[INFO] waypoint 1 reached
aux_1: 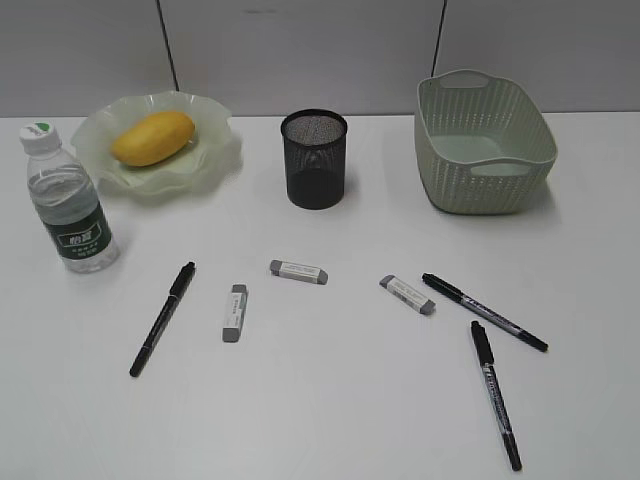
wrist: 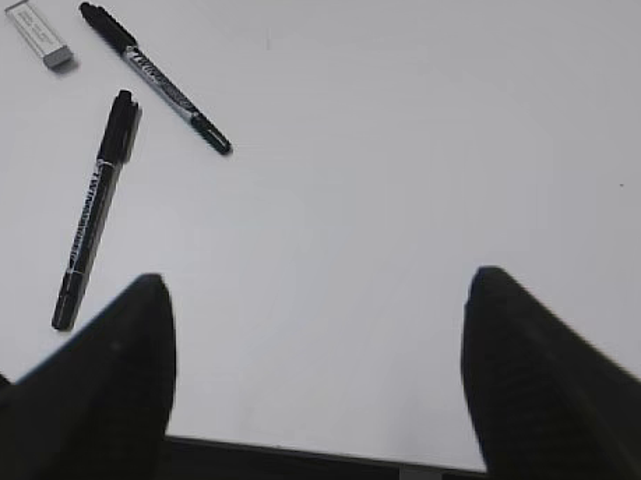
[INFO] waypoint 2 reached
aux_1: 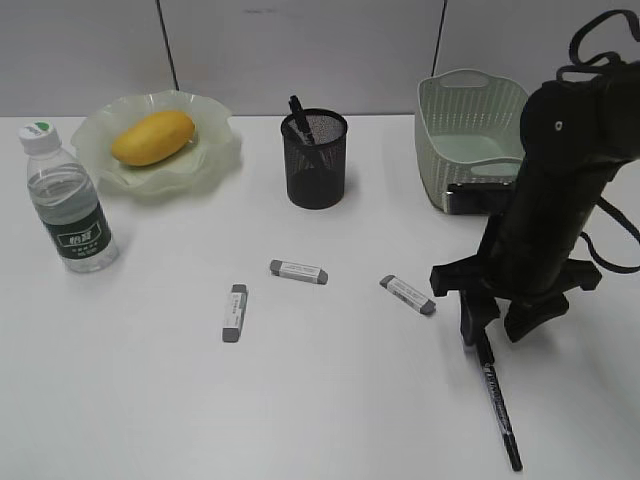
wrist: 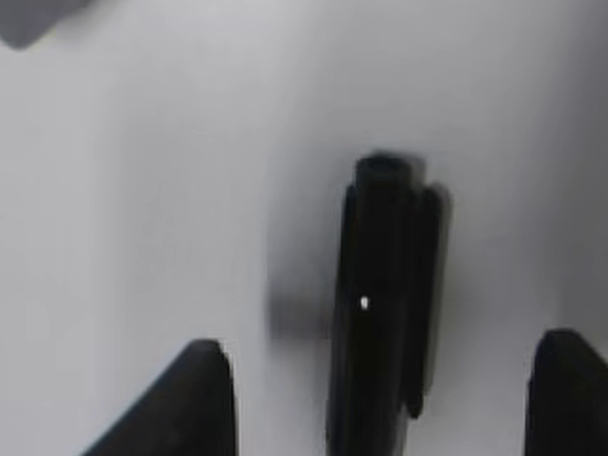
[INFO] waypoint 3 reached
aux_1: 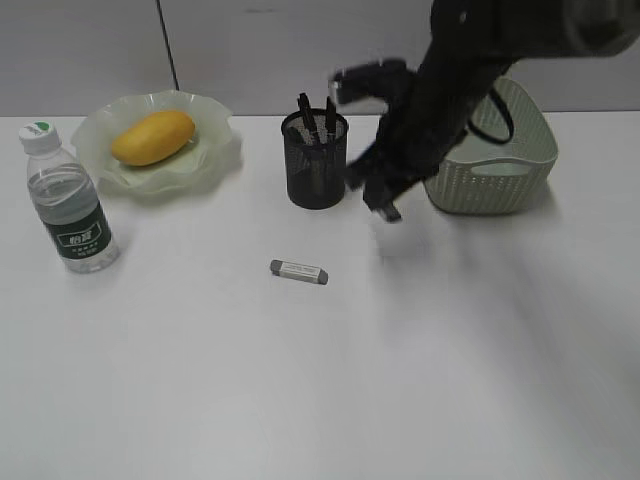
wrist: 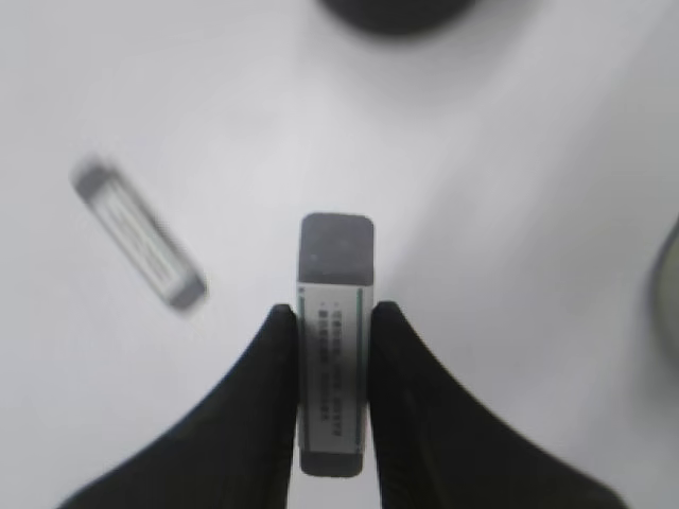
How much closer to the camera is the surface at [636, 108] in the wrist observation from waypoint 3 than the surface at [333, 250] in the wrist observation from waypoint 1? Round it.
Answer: 0.17 m
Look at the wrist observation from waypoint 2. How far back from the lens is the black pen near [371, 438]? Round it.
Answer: 0.13 m
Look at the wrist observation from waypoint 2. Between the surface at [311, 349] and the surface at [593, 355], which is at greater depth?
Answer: The surface at [311, 349]
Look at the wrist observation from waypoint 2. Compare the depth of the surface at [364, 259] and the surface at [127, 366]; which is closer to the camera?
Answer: The surface at [364, 259]
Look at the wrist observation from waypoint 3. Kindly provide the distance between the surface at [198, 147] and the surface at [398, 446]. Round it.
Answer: 0.15 m
